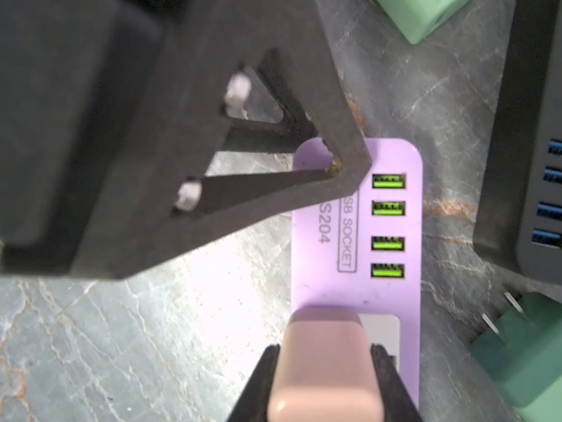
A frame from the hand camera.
The distance from the camera to the point at (406,46) comes out to 12.9 cm.
Ranking the point at (398,233) and the point at (176,311) by depth, the farther comes out as the point at (176,311).
Taking depth into account, the point at (383,37) and the point at (176,311) are 15.9 cm apart.
The camera depth at the point at (383,37) is 13.0 cm.
The estimated depth of the point at (549,131) from the camera is 9.4 cm.
The distance separating the point at (398,233) and the point at (406,46) is roughly 8.6 cm.
